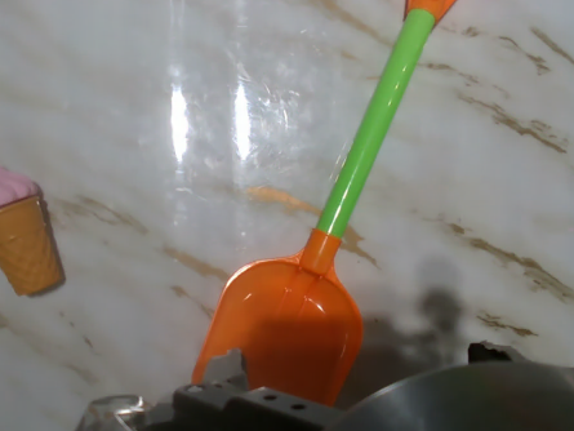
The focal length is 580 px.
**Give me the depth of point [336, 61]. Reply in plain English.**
About 43.0 centimetres.

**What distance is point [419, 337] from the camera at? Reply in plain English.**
Around 43.6 centimetres.

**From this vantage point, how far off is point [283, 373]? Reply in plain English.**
Approximately 41.4 centimetres.

